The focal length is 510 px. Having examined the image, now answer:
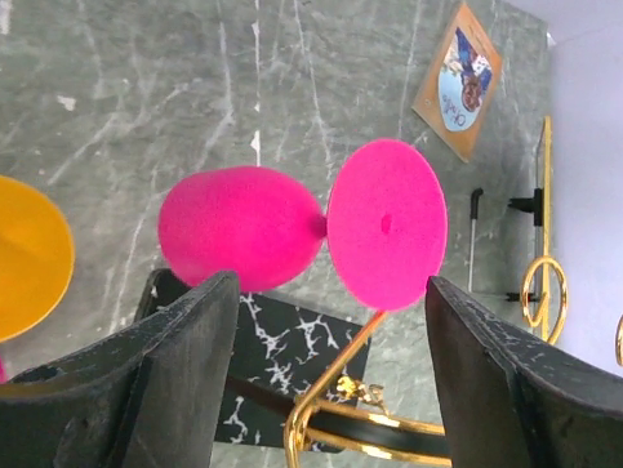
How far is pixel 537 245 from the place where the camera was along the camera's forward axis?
667mm

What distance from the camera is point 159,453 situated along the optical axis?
84 millimetres

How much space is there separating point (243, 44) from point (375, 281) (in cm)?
38.5

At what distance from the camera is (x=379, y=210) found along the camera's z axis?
0.708 feet

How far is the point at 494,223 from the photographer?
0.764 meters

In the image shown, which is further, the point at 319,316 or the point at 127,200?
the point at 319,316

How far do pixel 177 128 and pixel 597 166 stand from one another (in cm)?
73.2

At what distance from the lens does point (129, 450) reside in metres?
0.072

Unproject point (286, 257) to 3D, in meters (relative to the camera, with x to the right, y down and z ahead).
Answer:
(-0.013, 0.012, 0.273)

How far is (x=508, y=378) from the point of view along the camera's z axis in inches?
3.02

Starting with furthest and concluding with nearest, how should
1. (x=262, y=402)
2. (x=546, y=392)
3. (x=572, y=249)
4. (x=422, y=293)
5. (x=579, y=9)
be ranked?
(x=572, y=249) > (x=579, y=9) > (x=262, y=402) > (x=422, y=293) > (x=546, y=392)

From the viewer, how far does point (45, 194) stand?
1.345ft

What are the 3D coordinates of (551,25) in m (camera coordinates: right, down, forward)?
(0.430, -0.374, 0.867)

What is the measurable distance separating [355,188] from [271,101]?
0.356 metres

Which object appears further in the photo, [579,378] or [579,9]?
[579,9]

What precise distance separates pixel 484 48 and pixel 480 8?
6.5 centimetres

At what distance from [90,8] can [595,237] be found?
0.832m

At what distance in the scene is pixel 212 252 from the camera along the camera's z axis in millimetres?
286

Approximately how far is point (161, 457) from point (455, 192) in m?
0.674

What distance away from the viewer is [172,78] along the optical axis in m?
0.472

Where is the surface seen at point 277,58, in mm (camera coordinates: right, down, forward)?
(-36, -189, 540)

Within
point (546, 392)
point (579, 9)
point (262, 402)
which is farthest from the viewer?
point (579, 9)
